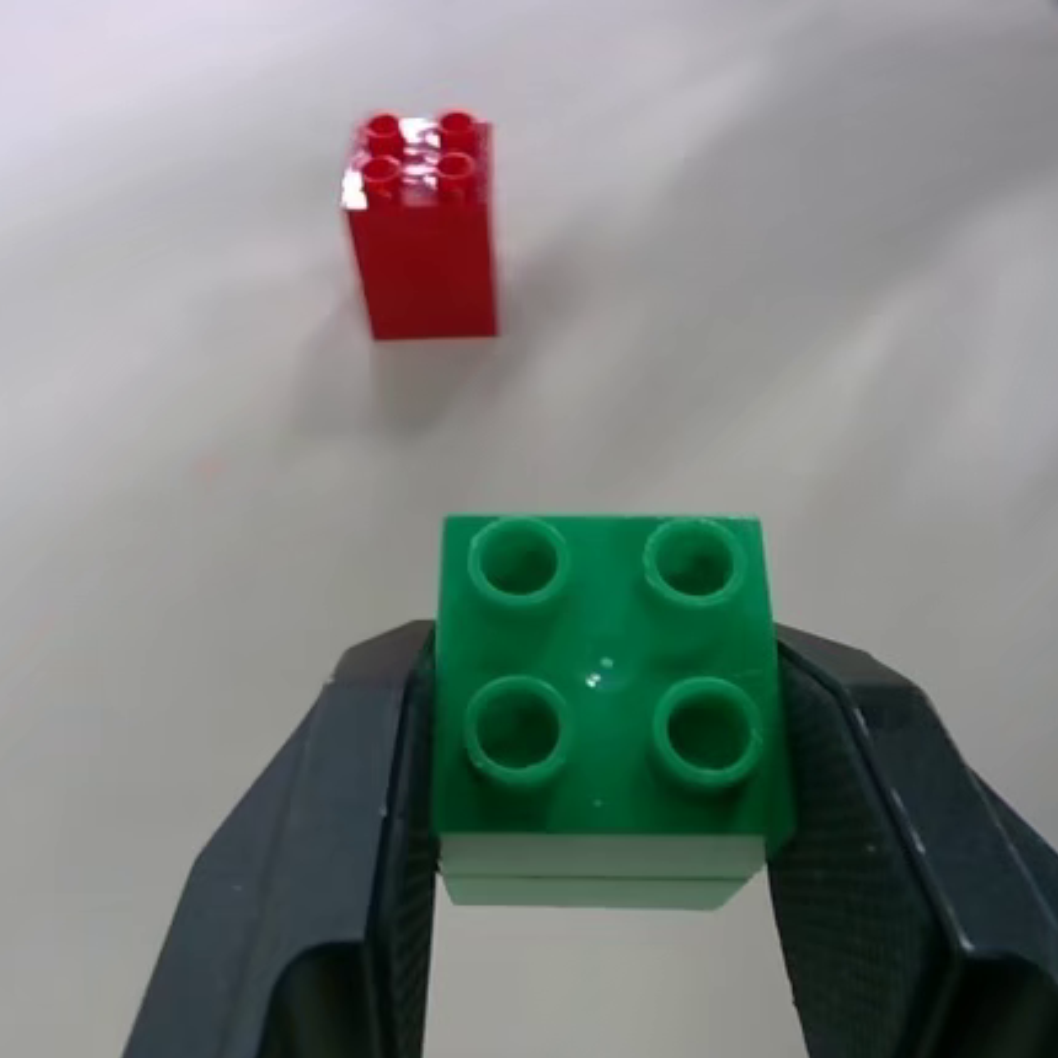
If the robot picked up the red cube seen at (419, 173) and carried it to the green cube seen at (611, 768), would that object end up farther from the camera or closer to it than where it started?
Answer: closer
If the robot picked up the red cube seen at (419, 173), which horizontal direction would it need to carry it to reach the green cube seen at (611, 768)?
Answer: right
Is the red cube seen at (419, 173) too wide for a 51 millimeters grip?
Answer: no
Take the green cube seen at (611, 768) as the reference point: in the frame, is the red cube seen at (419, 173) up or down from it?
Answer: up
